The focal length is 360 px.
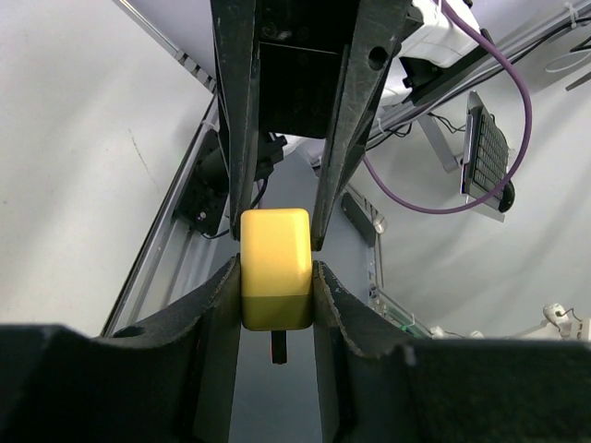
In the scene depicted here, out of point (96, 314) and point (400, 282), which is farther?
point (400, 282)

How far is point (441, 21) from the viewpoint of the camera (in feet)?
1.110

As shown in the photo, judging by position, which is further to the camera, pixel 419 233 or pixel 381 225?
pixel 419 233

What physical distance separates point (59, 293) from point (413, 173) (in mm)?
854

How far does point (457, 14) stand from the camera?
14.99 inches

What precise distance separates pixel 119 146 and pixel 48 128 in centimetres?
8.3

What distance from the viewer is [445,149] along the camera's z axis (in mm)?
794

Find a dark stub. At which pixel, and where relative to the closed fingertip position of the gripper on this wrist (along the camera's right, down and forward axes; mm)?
(277, 347), offset (4, -4, -109)

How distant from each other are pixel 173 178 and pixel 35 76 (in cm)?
19.8

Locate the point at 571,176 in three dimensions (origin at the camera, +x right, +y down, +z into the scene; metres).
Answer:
(0.689, -0.117, 0.888)

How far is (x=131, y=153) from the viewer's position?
486mm

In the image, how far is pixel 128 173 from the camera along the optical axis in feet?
1.540

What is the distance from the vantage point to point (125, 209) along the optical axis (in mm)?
446

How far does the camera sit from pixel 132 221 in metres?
0.447

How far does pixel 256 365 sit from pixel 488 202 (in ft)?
2.682

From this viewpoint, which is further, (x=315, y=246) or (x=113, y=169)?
(x=113, y=169)

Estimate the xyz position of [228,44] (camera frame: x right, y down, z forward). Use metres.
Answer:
(-0.026, -0.070, 0.140)

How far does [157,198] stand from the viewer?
0.490m
